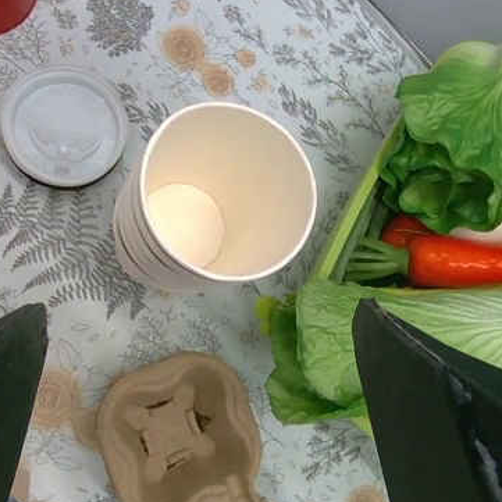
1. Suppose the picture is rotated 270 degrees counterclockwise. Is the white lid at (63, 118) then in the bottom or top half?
top
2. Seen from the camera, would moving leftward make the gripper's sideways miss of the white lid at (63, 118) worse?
no
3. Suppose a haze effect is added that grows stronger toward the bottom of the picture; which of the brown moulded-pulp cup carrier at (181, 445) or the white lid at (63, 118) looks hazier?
the brown moulded-pulp cup carrier
